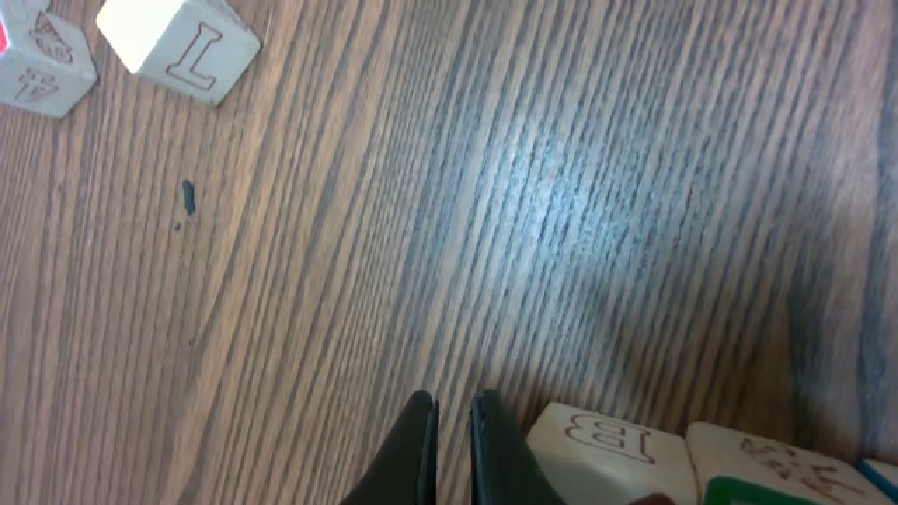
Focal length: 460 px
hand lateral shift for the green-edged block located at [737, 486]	47mm to the right.
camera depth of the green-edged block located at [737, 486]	73mm.
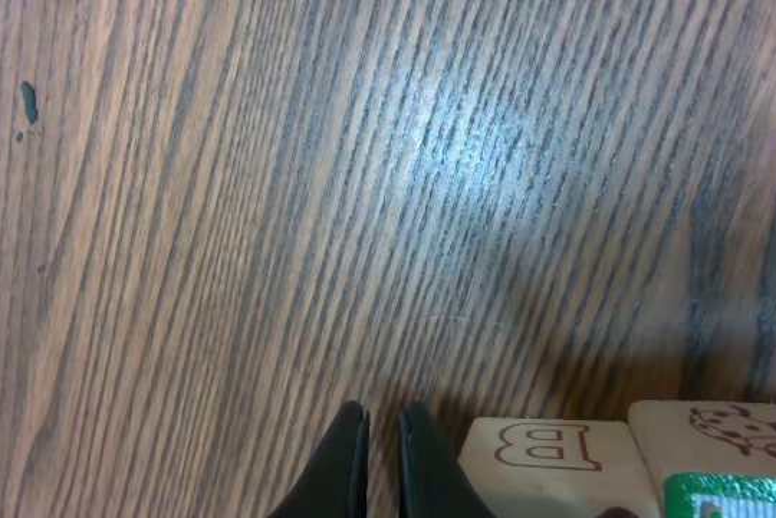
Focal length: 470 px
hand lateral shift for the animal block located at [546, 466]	28mm to the right.
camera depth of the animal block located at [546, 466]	74mm.
